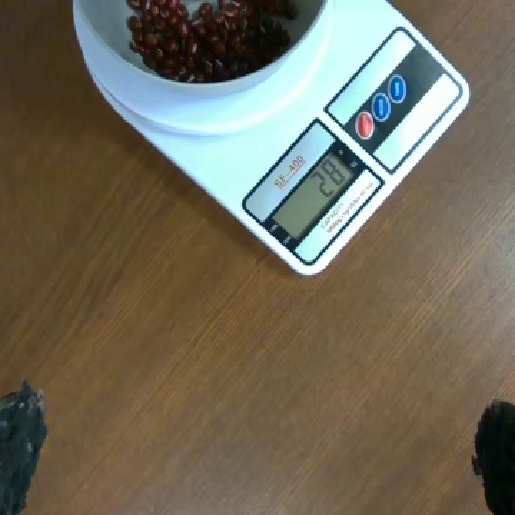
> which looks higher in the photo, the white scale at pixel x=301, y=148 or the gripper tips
the white scale at pixel x=301, y=148
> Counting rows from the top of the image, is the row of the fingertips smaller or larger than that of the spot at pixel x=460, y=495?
smaller
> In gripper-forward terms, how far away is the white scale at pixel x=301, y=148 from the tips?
20 centimetres
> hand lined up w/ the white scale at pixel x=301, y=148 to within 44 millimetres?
yes
